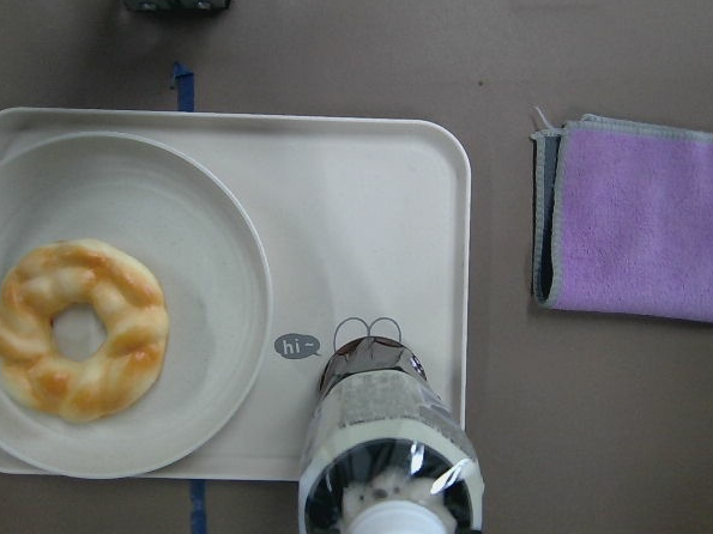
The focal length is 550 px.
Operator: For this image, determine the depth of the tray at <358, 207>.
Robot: 0.347 metres
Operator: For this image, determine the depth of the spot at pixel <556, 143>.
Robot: 0.349 metres
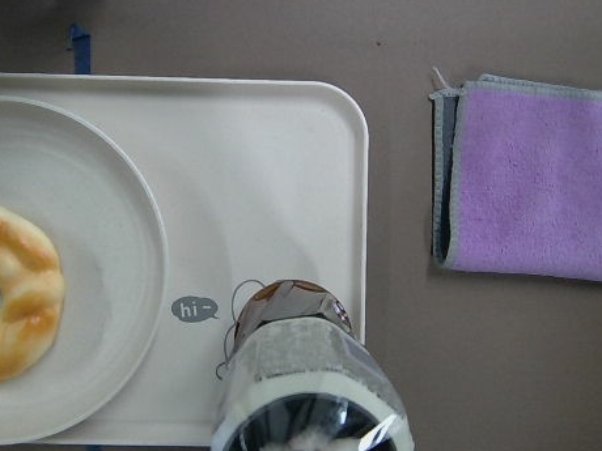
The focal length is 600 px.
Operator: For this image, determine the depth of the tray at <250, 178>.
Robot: 0.374 metres
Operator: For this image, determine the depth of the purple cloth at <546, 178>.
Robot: 0.378 metres
